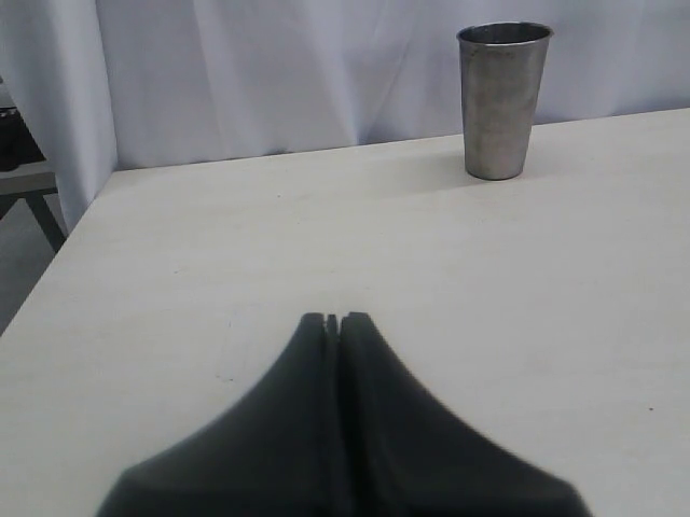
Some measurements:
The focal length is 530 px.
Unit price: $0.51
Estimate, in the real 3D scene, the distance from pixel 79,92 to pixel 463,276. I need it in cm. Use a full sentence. Between pixel 79,92 and pixel 463,276, the distance is 45.0 centimeters.
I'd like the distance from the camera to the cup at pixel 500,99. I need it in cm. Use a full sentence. From the viewpoint of this photo, the cup at pixel 500,99 is 51.4 centimeters away.
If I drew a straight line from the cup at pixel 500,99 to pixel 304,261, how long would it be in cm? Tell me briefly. Straight-line distance, the cup at pixel 500,99 to pixel 304,261: 24.5 centimeters.
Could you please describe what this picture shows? A metal cup stands near the back edge of a pale tabletop, with a light-coloured curtain behind it and dark gripper fingers in the foreground.
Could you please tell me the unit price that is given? The unit price given is $0.51.
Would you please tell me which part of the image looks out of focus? The dark gripper in the foreground.
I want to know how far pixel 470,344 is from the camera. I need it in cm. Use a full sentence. From where the picture was taken, pixel 470,344 is about 37.4 centimeters away.
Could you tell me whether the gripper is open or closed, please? The gripper looks closed, or very nearly so.
